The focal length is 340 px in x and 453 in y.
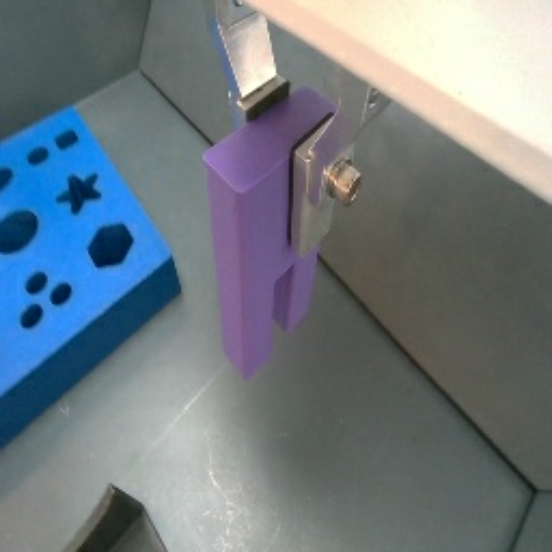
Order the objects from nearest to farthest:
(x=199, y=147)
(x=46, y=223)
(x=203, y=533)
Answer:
1. (x=203, y=533)
2. (x=46, y=223)
3. (x=199, y=147)

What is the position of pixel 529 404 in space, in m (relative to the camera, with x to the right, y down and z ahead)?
(0.221, 0.082, 0.283)

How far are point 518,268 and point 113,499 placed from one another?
0.34 meters

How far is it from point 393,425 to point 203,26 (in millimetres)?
435

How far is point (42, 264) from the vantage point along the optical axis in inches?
12.32

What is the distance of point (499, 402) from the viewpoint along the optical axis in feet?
0.97

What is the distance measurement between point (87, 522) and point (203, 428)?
10.8cm

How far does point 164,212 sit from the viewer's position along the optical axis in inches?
16.18

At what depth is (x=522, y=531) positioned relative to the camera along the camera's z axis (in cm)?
27.1

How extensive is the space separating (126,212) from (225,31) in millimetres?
261

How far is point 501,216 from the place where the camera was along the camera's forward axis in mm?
288

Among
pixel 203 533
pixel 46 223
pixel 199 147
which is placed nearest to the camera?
pixel 203 533

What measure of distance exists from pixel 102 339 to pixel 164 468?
0.11 m

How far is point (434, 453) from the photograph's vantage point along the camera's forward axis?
302 mm

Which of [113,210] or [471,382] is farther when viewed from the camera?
[113,210]

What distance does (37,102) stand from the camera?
18.08 inches

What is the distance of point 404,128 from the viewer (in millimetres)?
327

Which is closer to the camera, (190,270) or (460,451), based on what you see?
(460,451)

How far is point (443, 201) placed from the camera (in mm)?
311

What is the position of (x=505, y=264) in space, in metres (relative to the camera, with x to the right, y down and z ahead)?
(0.203, -0.008, 0.287)

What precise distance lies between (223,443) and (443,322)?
22.1 centimetres

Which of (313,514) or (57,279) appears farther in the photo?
(57,279)

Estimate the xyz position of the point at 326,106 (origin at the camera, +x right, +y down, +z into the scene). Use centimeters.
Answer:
(2.2, -4.9, 13.0)
